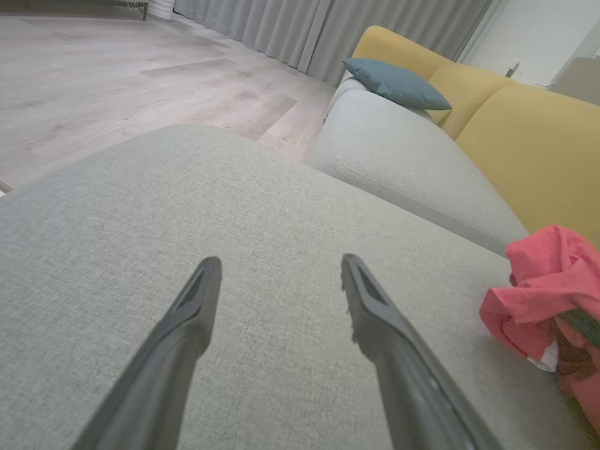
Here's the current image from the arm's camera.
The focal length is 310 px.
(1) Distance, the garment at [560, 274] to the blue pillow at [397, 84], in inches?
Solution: around 61.2 inches
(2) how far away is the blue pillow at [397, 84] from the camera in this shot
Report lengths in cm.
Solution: around 159.0 centimetres
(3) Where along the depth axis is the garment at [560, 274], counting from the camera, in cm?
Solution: around 25.5 centimetres
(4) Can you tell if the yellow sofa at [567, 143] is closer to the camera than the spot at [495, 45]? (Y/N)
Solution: Y
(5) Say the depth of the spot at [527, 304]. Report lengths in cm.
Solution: around 23.8 centimetres
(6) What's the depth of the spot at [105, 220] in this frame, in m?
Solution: around 0.228 metres
